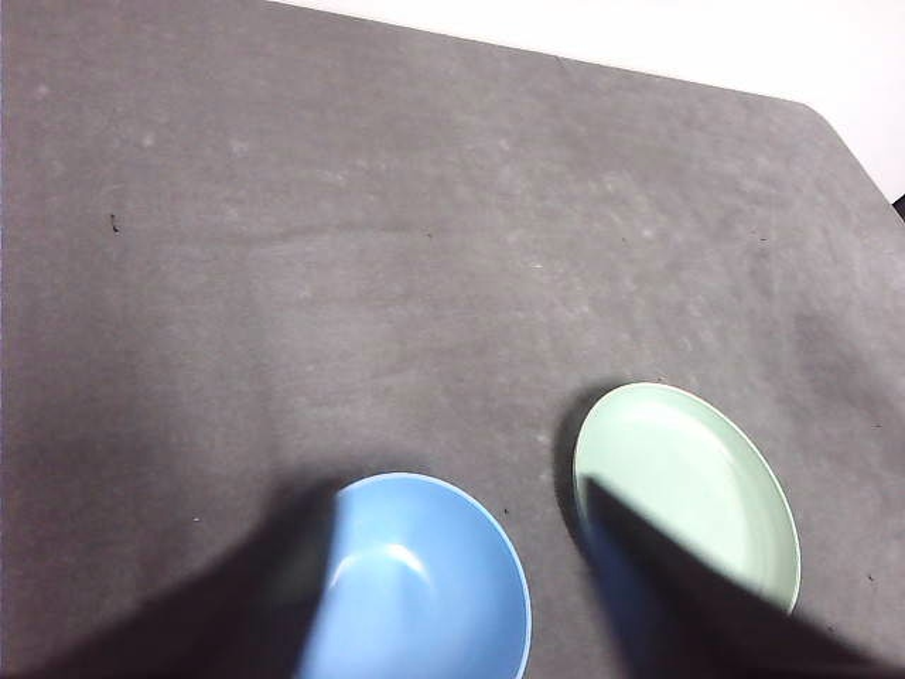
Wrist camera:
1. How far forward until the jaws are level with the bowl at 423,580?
206 mm.
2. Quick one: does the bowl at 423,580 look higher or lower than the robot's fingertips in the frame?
Lower.
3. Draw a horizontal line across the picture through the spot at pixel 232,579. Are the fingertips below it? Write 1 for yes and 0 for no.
0.
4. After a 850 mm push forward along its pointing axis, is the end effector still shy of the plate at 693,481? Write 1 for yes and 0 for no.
0
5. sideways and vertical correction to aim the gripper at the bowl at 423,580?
Left by 25 mm / down by 199 mm.
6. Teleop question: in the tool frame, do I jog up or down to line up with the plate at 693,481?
Down.
